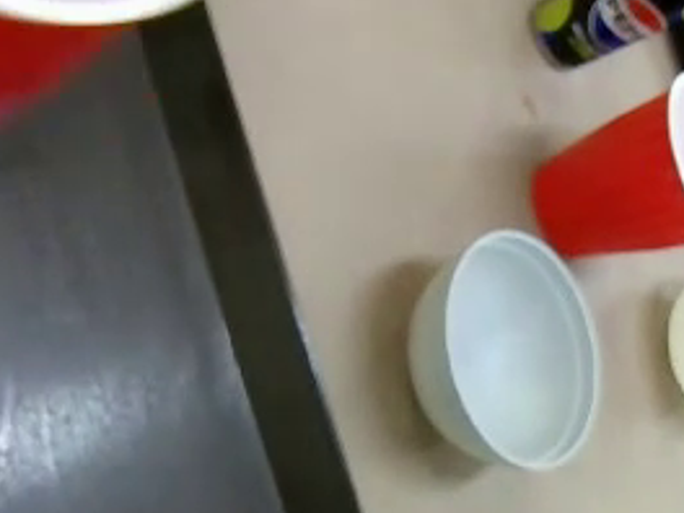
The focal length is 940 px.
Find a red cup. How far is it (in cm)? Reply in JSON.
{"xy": [664, 174], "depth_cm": 44.9}
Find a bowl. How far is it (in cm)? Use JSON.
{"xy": [503, 343], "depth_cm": 47.3}
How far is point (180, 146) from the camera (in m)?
0.379
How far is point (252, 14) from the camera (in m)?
0.417
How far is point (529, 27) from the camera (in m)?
0.562
